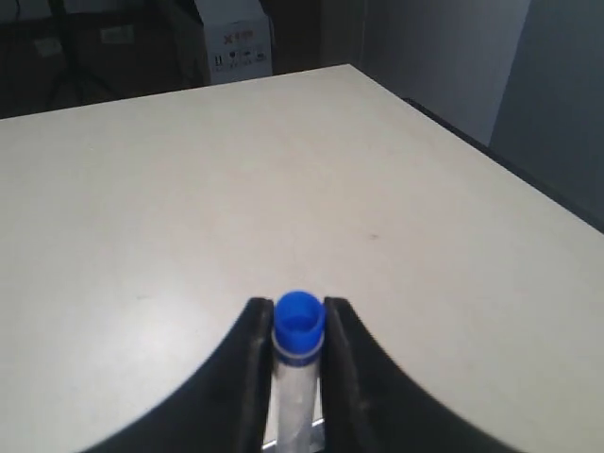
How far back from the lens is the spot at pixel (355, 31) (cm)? 152 centimeters
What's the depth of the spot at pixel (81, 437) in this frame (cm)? 28 centimeters
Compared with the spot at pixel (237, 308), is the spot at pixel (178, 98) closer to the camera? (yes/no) No
